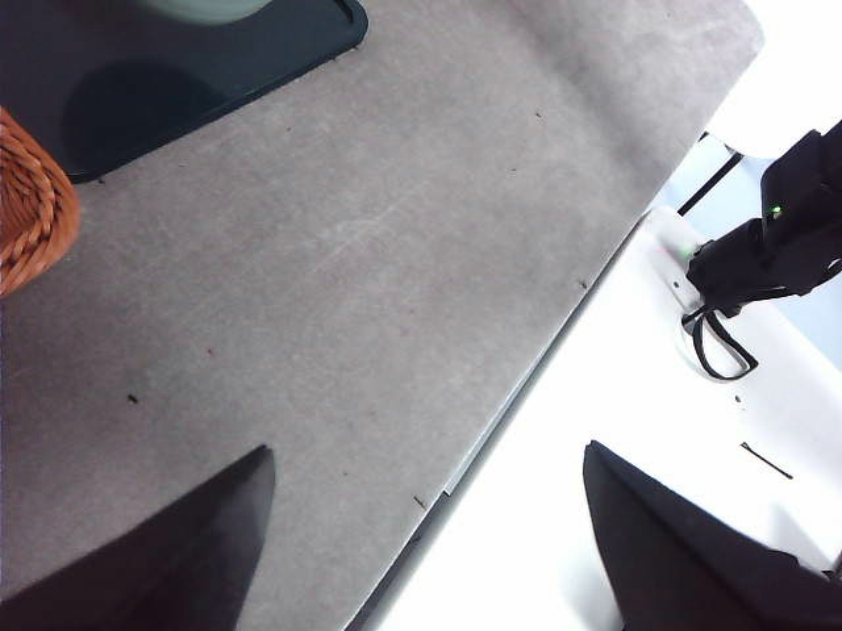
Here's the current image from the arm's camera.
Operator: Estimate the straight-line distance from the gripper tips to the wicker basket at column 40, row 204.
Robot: 21.7 cm
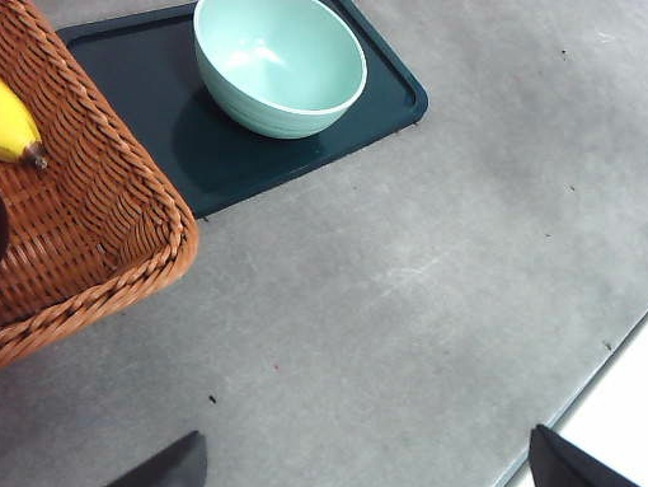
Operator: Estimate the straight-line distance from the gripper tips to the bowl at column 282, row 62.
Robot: 40.7 cm
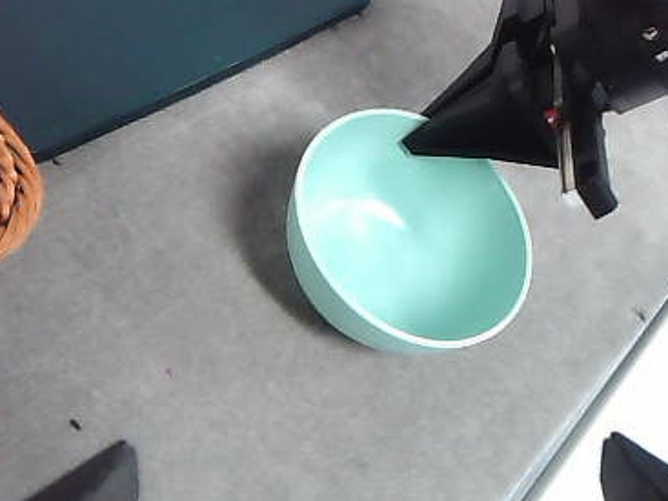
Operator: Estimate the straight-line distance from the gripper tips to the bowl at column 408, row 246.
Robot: 31.9 cm
